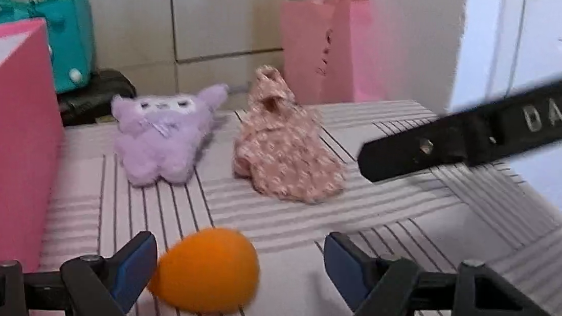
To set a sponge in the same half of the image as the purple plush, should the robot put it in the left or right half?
left
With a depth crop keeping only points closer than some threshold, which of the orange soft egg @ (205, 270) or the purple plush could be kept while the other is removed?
the orange soft egg
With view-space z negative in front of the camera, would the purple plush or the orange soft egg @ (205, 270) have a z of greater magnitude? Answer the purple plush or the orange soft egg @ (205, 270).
the purple plush
